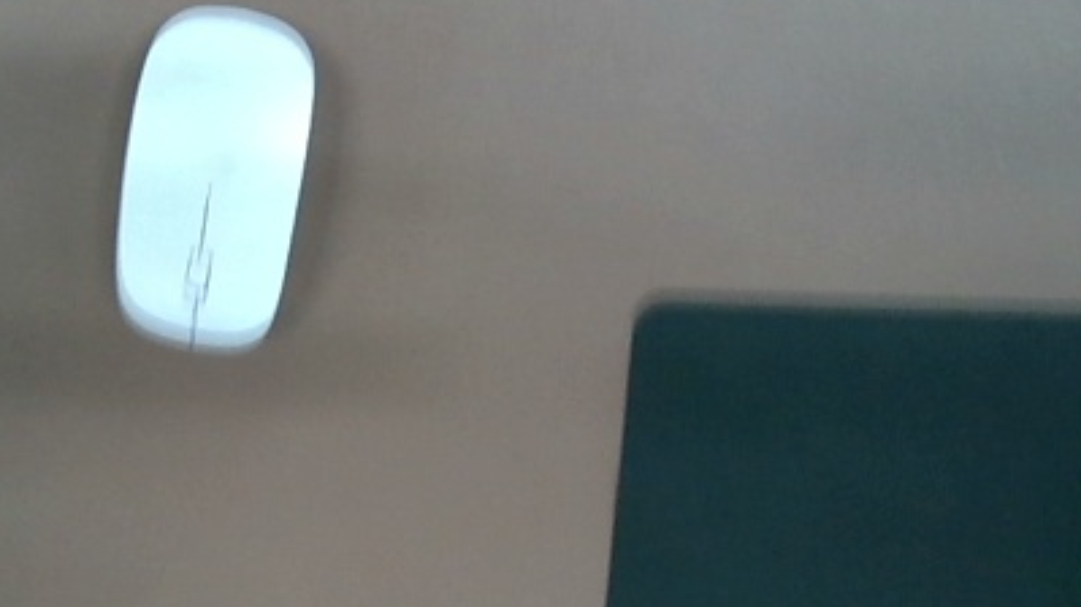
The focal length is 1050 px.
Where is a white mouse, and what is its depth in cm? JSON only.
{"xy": [215, 155], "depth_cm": 34.8}
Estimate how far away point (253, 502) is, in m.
0.399
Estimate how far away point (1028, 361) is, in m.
0.386
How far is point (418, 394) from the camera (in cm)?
38.8
